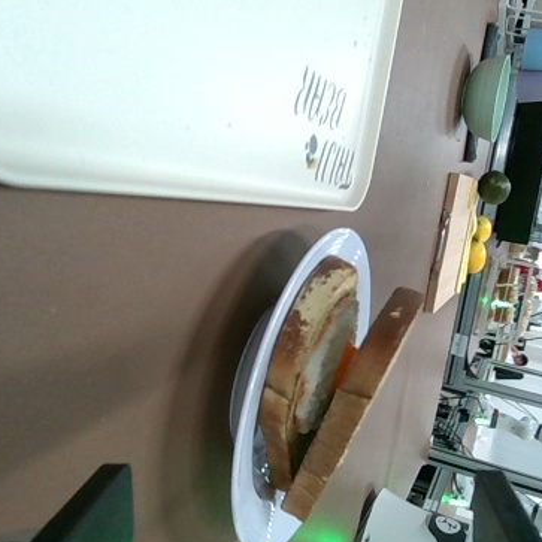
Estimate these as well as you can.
- Relative to my gripper, is the plate @ column 265, row 527 on the left or the right? Tell me briefly.
- The answer is left.
- To aim the TCP right at the plate @ column 265, row 527, is that up or down in the image? Tell me briefly.
- Should be down.
- Report the depth value at the plate @ column 265, row 527. Tell me briefly.
- Roughly 36.5 centimeters.
